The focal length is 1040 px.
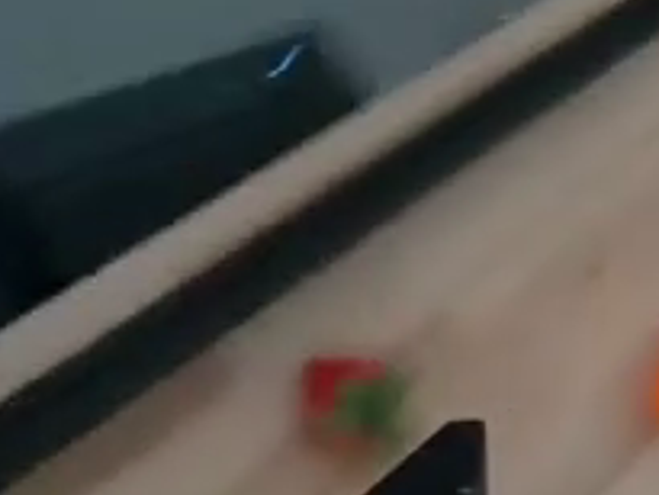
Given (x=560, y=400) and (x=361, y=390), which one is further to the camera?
(x=560, y=400)

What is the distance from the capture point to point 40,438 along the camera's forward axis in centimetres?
32.7

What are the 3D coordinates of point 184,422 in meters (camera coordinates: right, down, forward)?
(-0.045, 0.057, 0.349)

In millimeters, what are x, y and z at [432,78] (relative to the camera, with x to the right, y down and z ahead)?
(42, -67, 420)

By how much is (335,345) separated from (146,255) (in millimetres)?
71

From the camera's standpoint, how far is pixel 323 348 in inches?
14.57

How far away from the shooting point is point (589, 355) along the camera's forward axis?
15.58 inches

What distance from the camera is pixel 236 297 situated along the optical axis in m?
0.36

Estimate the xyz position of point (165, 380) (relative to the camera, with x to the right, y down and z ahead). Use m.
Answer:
(-0.052, 0.044, 0.353)

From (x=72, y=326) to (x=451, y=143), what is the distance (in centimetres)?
15.3

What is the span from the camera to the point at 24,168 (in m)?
0.71

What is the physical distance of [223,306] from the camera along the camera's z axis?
35.9 cm

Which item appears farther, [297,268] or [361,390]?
[297,268]

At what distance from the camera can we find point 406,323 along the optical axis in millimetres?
382

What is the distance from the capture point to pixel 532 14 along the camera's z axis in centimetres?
44.9

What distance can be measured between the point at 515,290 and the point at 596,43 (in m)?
0.12

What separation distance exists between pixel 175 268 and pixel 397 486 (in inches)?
11.00

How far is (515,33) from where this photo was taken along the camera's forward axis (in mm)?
437

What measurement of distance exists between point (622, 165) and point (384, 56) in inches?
40.13

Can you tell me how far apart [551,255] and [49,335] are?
0.19 m
